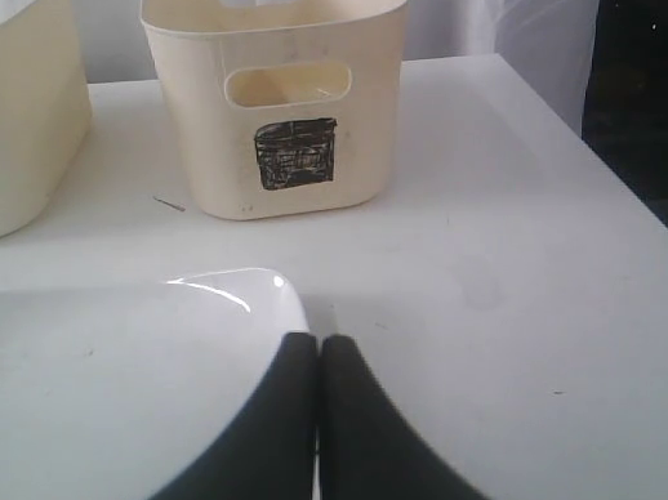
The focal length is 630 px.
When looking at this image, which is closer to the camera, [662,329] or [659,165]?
[662,329]

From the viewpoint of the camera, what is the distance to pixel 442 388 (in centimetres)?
33.1

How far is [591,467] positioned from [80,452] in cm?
23.4

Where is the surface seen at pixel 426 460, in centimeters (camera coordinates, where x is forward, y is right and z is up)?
(7.8, 1.1, -2.5)

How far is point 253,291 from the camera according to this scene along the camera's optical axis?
1.278 feet

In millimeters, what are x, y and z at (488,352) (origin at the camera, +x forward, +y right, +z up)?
(349, 83, -55)

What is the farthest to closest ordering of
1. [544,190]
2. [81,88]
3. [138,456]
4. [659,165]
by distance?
[659,165] > [81,88] > [544,190] > [138,456]

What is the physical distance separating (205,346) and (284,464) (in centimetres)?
29.4

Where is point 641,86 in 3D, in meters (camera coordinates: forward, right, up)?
(1.814, 0.872, 0.464)

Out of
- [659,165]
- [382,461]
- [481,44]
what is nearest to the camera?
[382,461]

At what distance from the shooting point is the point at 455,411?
1.049 ft

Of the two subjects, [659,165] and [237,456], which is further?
[659,165]

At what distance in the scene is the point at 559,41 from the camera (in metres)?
0.780

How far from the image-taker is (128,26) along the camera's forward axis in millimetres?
718

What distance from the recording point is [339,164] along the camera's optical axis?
1.414 feet

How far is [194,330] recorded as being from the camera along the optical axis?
372 mm

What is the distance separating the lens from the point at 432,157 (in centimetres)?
52.4

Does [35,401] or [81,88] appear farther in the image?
[81,88]

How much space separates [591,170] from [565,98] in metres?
0.381

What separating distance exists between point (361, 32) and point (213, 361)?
0.206m

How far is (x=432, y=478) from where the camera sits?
0.240 ft

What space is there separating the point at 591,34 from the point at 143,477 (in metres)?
0.738

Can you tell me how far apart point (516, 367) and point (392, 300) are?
0.081 m
